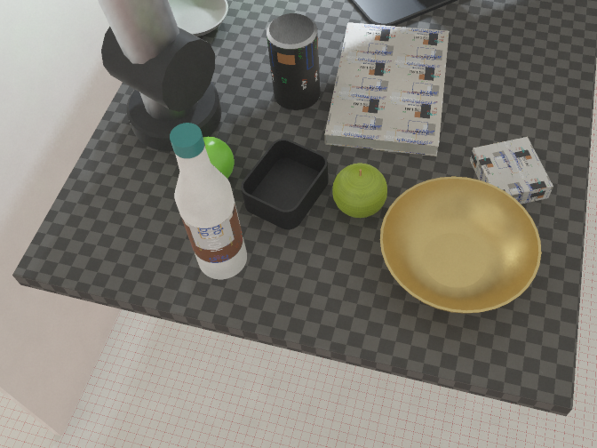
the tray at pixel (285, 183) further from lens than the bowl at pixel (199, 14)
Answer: no
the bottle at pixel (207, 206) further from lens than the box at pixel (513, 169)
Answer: no
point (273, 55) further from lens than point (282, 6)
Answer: no
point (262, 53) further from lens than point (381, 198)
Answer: yes
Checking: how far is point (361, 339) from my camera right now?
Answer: 769 mm
